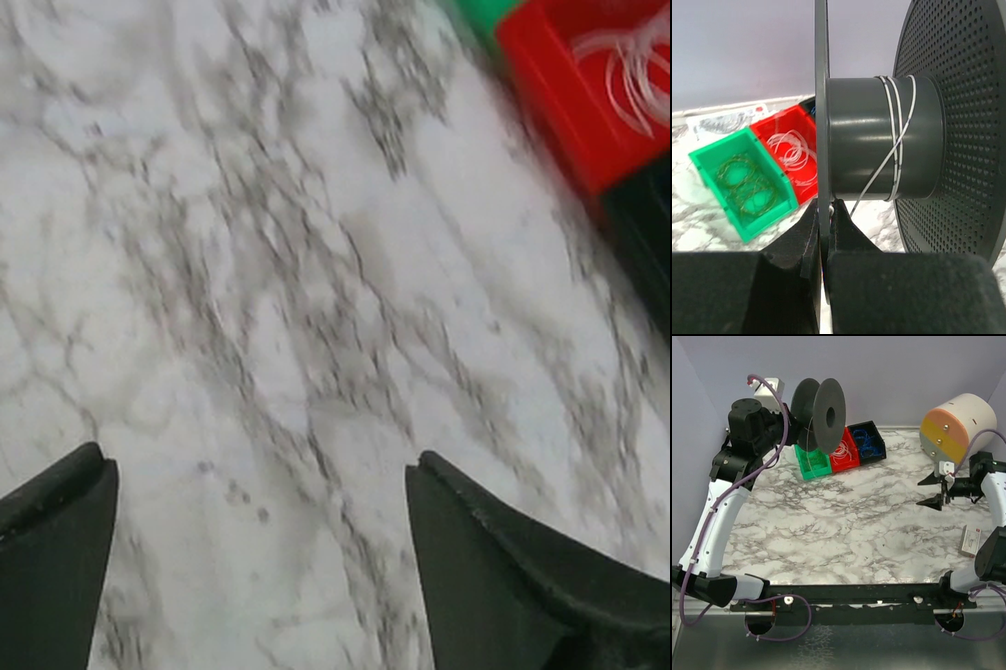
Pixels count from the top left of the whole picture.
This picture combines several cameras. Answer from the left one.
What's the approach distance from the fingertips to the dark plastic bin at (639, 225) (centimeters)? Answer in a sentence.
Only counting the approach direction, the dark plastic bin at (639, 225) is forward of the fingertip plane by 24 centimeters.
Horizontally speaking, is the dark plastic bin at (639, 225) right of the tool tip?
yes
